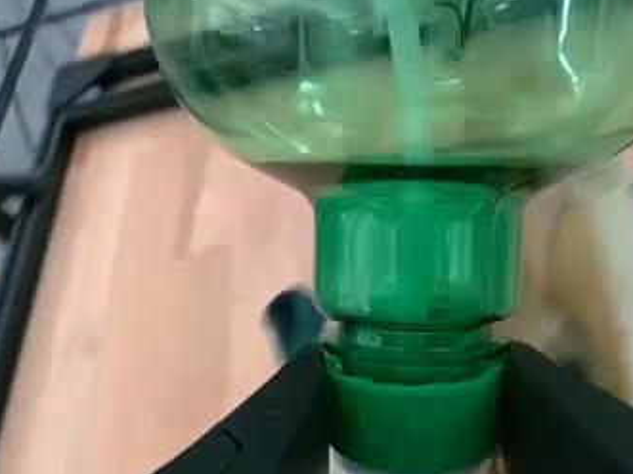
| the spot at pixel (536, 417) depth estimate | 8.1 centimeters |
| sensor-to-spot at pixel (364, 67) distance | 8.0 centimeters |
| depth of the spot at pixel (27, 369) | 42.6 centimeters |
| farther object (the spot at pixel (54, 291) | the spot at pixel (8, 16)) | The spot at pixel (8, 16) |
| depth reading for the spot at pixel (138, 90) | 54.5 centimeters |
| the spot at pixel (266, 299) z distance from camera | 40.0 centimeters |
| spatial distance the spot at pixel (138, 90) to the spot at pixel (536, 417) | 52.0 centimeters |
